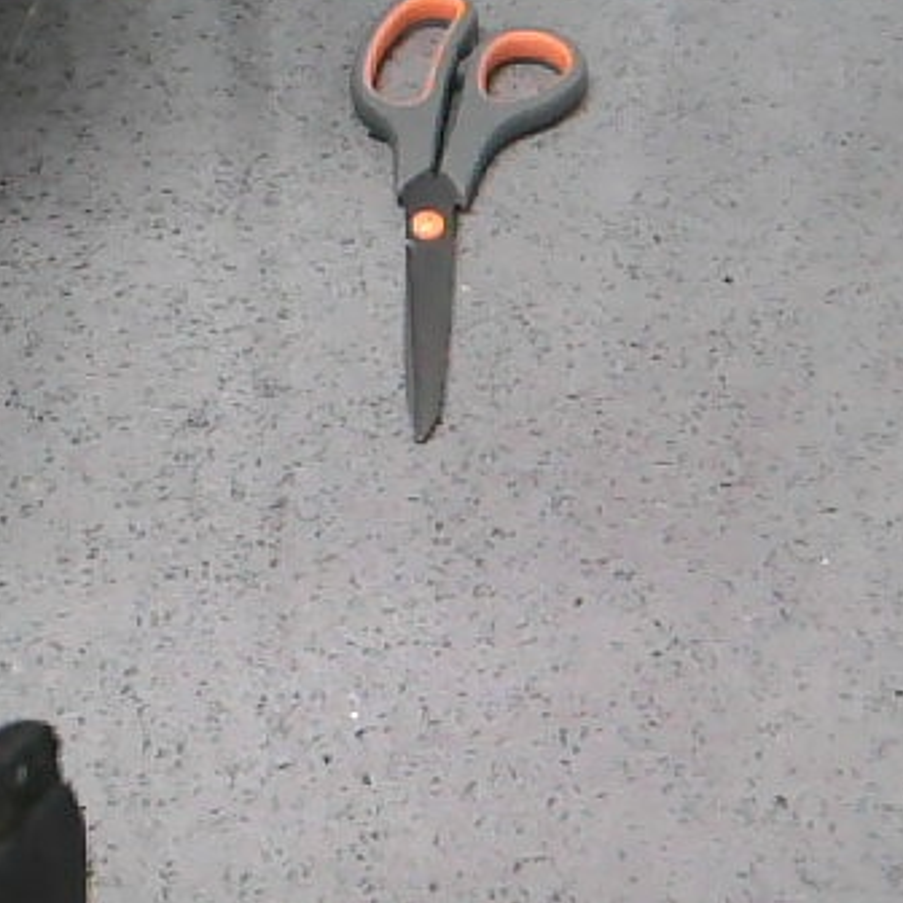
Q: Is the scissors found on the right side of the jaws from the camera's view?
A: No.
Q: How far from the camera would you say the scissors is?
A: Estimated at 43.7 cm.
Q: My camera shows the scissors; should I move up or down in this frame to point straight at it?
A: Go up.
